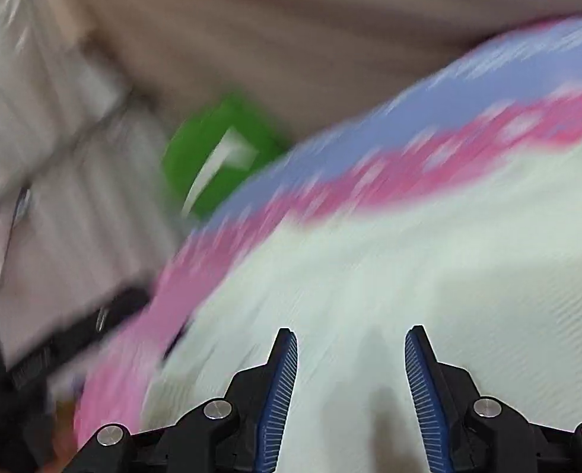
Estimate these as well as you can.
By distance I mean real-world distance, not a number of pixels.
Any idea how far the spot at (384, 52) is from the spot at (567, 465)? Tell me briefly.
0.705 meters

Please compute the straight-line distance between the spot at (148, 362) and the spot at (86, 164). Tell me briefly.
Close to 0.588 meters.

how far away is the spot at (148, 362) from the camera in this shot
Tell me briefly.
Estimated at 0.525 meters.

What is the true 3D distance from the spot at (132, 243) to the spot at (263, 383)? Tell me briefly.
0.902 meters or so.

Work out how far the spot at (450, 441) is from the camera's viewpoint. Tell me briefly.
Somewhere near 0.067 meters.

